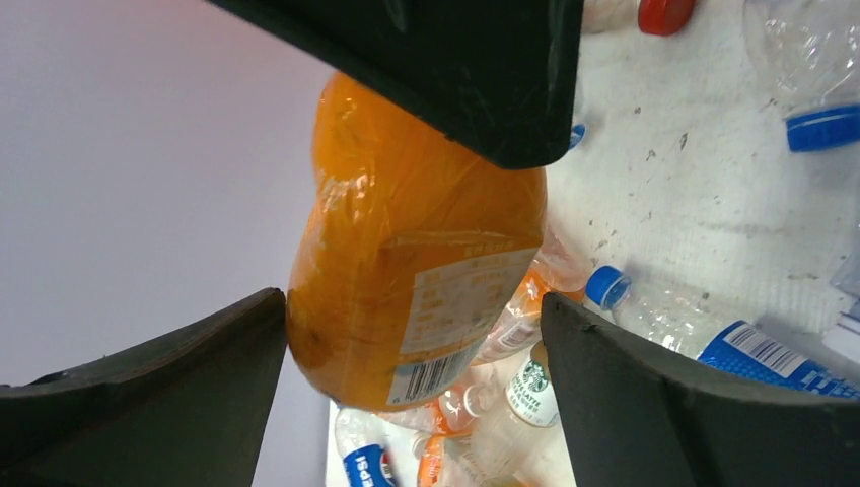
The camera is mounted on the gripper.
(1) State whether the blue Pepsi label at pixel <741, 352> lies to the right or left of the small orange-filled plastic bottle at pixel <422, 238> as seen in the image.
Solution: right
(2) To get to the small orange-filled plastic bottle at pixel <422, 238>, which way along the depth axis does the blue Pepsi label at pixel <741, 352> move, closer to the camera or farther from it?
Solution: closer
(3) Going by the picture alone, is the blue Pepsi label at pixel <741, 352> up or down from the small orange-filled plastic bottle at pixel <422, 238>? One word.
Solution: down
